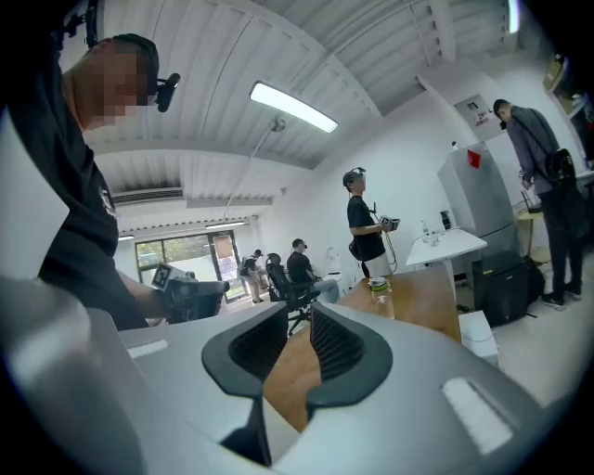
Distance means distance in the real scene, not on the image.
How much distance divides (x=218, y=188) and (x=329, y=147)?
101.73 inches

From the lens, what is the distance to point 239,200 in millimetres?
3683

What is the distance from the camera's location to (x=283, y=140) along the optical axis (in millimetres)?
2143

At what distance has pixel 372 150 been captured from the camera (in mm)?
1957

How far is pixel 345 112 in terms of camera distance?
69.39 inches

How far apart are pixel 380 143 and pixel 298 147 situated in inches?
56.56

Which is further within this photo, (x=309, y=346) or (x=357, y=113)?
(x=357, y=113)

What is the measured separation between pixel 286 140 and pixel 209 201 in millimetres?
2384

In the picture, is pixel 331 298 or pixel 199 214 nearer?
pixel 331 298

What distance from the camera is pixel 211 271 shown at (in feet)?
14.106

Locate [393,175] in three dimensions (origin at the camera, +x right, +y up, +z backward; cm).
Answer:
(142.9, 86.1, -178.8)

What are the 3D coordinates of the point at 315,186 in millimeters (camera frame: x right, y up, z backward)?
(356, 1029, -2962)

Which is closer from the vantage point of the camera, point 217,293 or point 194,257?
point 217,293

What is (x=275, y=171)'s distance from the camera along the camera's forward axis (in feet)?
9.642

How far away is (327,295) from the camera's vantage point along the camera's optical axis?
207.2cm

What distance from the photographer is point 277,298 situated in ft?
5.870

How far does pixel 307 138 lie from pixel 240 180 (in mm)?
1571

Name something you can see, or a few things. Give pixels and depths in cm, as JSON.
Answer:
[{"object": "tabletop", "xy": [419, 298], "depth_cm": 46.6}]
